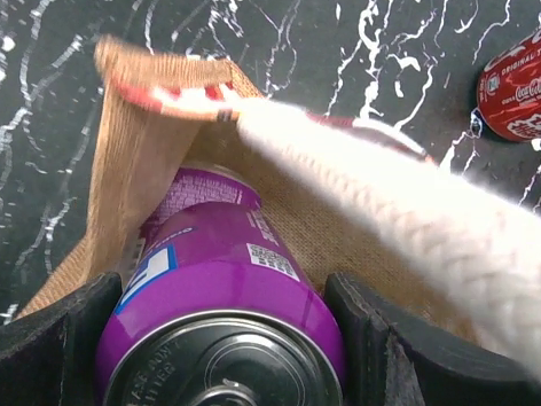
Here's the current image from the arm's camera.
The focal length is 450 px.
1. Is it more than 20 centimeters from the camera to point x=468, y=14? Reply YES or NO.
YES
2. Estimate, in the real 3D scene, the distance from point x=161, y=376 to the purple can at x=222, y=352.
1.4 centimeters
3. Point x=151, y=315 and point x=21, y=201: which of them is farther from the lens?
point x=21, y=201
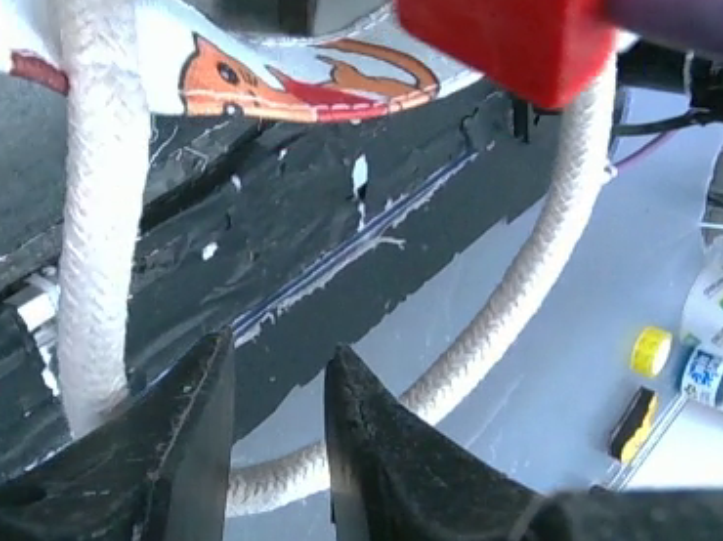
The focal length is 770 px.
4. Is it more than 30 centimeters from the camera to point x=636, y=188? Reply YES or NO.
YES
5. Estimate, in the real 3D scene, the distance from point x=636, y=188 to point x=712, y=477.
218.9 centimeters
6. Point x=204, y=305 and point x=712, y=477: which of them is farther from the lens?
point x=712, y=477
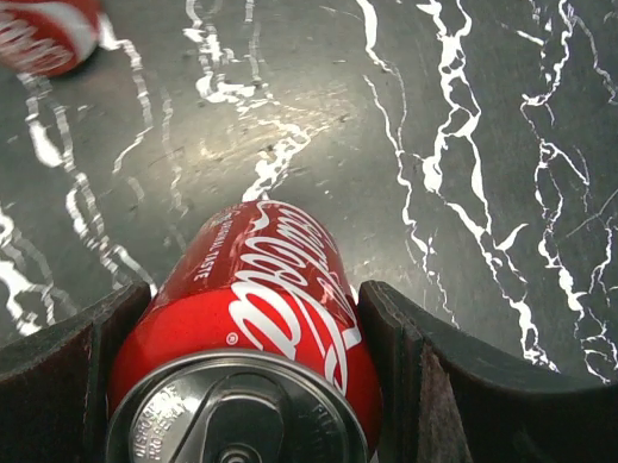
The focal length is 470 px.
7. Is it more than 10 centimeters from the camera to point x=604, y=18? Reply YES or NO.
YES
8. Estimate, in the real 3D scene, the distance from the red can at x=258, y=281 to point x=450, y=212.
21.1 centimeters
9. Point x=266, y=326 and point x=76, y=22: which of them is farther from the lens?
point x=76, y=22
